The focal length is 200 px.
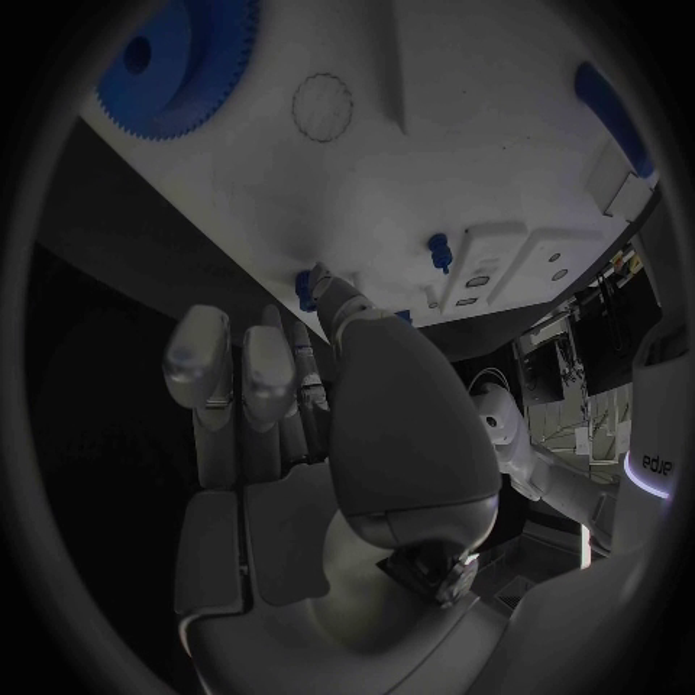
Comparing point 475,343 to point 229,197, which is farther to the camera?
point 475,343

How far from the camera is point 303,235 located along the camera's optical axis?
0.363 ft

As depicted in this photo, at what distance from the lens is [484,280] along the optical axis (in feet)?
0.493

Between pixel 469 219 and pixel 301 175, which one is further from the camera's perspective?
pixel 469 219

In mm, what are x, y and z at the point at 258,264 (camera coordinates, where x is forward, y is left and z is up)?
(127, 60, 47)

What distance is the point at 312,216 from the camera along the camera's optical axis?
0.326ft

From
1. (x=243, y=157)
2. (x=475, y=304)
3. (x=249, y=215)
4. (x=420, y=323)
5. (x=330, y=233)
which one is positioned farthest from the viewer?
(x=420, y=323)

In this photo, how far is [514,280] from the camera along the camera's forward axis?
15.0 cm

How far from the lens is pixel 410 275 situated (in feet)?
0.518

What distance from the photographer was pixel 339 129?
6.0 cm

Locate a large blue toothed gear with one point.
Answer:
(174, 65)

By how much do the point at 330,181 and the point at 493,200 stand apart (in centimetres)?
9.9

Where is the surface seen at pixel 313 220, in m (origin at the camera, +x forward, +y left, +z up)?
(0.102, 0.016, 0.057)

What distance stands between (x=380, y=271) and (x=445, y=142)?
9.3 centimetres

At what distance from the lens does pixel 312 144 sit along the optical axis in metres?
0.065

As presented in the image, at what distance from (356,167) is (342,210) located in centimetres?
2.4

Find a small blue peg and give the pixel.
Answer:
(306, 287)

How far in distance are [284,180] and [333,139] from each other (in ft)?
0.092

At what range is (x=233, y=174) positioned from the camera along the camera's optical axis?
69mm
